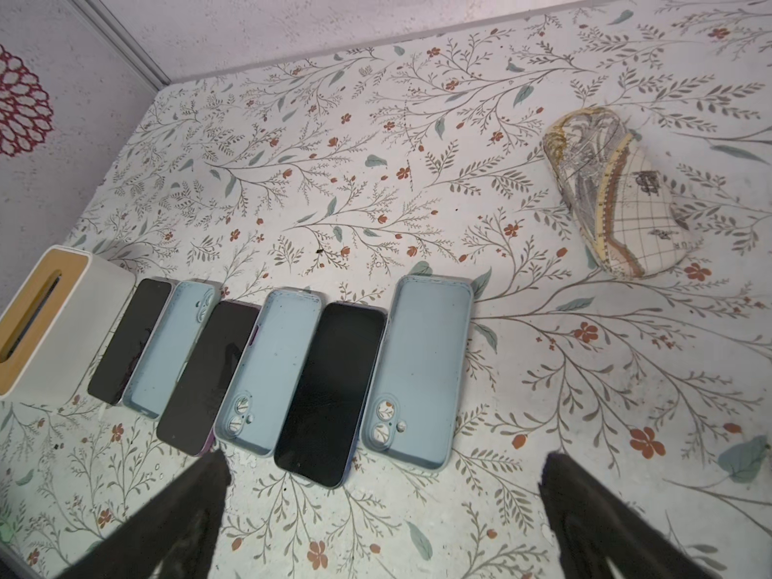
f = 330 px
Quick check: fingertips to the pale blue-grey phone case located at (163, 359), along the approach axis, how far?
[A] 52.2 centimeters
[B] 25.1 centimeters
[B]

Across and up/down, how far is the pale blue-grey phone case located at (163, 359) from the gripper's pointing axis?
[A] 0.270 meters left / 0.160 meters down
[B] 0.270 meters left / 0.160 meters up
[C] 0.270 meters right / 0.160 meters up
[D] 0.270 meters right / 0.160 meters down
[A]

